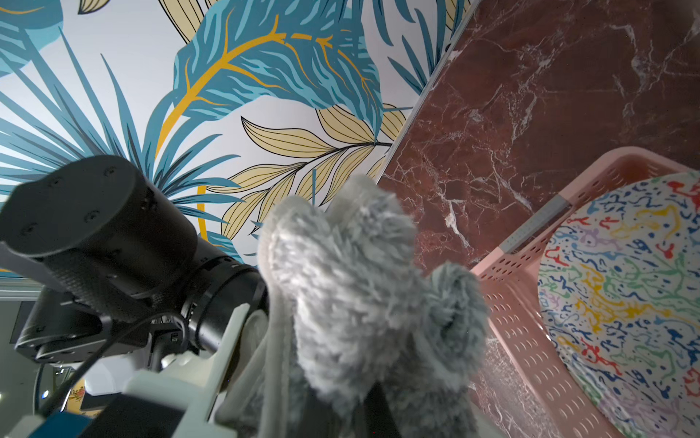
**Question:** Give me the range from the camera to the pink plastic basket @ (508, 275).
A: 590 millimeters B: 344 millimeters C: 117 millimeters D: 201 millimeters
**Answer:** B

